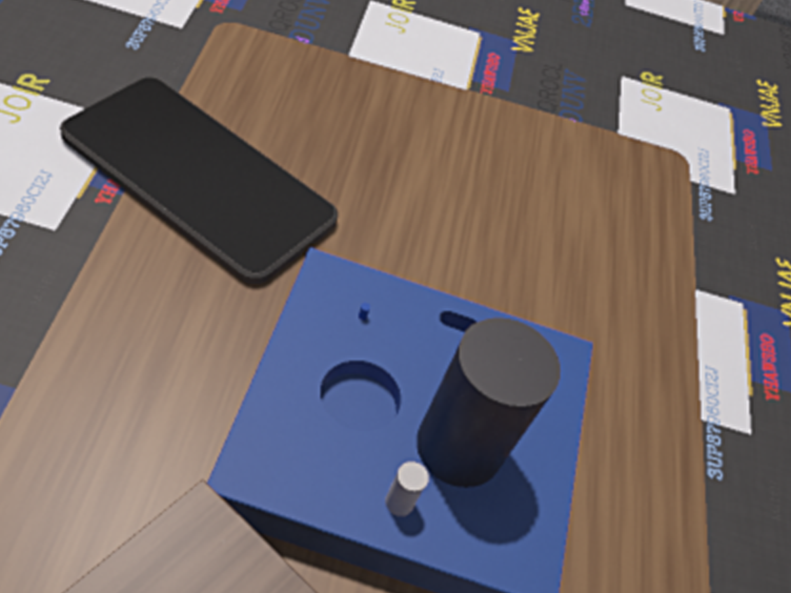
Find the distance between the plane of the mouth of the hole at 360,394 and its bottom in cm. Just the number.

1.1

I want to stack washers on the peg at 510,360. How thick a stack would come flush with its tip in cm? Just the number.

6.5

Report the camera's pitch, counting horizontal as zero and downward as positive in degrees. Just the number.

50

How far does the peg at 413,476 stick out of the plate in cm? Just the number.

2.3

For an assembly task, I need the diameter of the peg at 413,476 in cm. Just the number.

1.2

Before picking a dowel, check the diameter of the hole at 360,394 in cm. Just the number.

3.5

